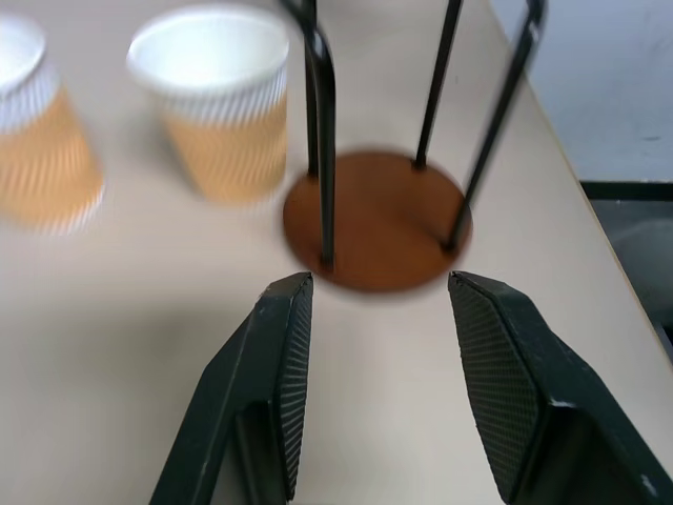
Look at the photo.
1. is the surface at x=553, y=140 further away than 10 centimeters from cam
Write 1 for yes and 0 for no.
1
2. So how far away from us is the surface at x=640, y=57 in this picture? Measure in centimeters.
84.5 centimeters.
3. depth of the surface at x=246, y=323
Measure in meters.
0.076 meters.
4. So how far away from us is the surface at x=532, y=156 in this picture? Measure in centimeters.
27.4 centimeters.
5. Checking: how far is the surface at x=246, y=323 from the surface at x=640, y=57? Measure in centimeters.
108.8 centimeters.
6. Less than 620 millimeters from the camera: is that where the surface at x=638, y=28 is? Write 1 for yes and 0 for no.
0
